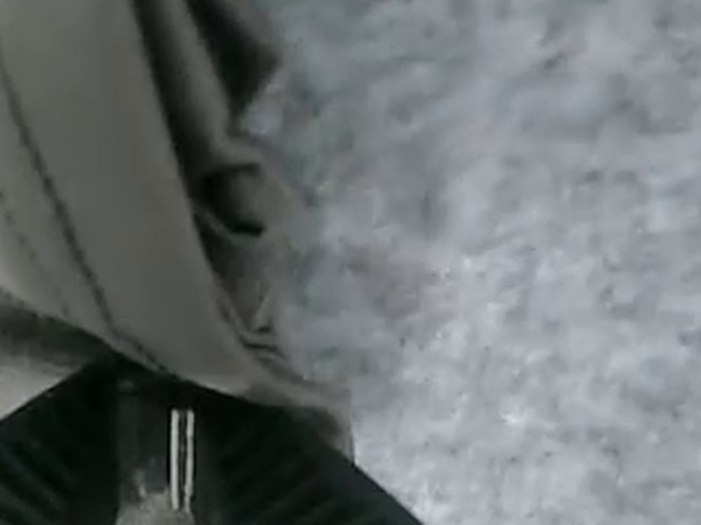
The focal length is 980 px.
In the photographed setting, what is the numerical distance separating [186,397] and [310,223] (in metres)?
0.027

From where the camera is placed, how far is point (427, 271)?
0.128 meters

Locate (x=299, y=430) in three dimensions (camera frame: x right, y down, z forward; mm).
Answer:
(-6, 19, 115)

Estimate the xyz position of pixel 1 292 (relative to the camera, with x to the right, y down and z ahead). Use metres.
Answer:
(-0.045, 0.004, 0.122)

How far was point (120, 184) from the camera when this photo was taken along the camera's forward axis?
0.112 metres

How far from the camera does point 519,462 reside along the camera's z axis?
152 millimetres

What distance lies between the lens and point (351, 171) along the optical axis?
0.118 metres

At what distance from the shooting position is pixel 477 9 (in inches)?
4.14

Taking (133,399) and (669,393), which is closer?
(133,399)

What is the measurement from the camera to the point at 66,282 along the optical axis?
0.120 meters

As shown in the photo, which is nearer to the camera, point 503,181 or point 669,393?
point 503,181

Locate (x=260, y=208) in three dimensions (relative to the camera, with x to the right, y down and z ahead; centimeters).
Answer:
(-1.1, -0.6, 11.5)

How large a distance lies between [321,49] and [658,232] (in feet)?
0.160

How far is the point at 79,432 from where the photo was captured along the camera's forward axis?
111mm

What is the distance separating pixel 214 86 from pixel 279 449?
41mm

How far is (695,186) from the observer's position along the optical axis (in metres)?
0.121

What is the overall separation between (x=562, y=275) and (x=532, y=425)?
0.091ft

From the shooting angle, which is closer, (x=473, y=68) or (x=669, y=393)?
(x=473, y=68)

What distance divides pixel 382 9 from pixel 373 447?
70 mm

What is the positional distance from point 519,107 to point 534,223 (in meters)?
0.017

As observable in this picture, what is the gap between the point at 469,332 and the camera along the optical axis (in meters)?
0.135
